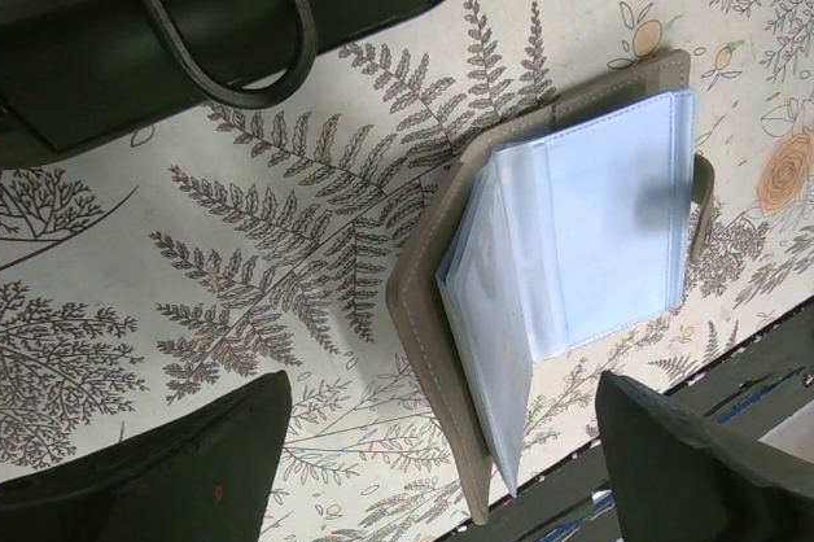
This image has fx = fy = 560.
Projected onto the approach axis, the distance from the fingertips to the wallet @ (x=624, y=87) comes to 9.7 centimetres.
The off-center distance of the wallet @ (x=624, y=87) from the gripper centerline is 5.9 centimetres right.
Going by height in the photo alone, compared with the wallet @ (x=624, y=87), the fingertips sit lower.
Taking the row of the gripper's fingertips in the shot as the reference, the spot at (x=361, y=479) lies below it.
